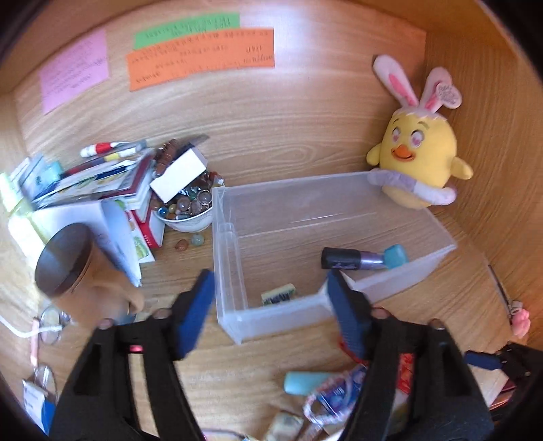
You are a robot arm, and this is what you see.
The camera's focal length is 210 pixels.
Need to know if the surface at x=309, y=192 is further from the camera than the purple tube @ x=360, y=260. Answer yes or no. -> yes
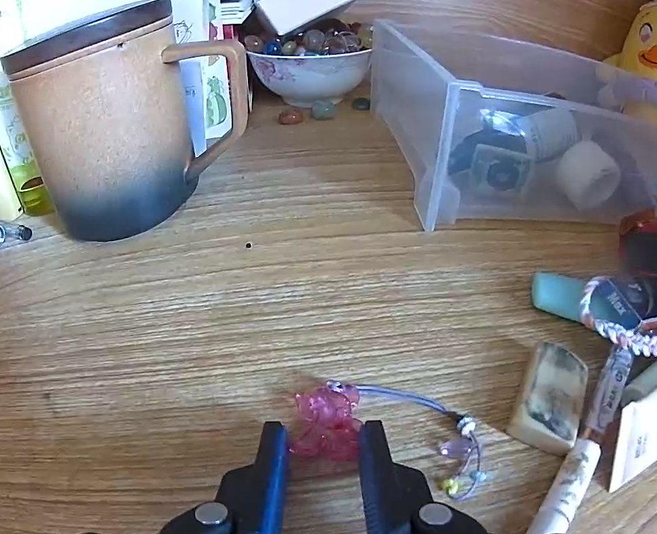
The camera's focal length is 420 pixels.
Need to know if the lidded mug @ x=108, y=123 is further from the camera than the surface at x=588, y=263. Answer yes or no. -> no
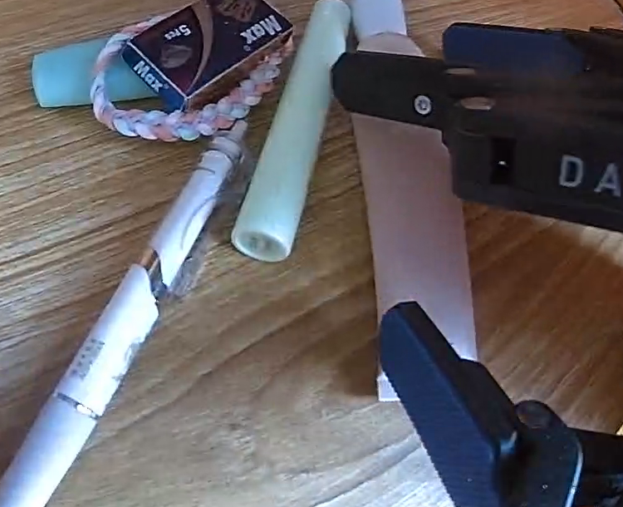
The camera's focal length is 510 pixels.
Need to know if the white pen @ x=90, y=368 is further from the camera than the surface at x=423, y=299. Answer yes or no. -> no
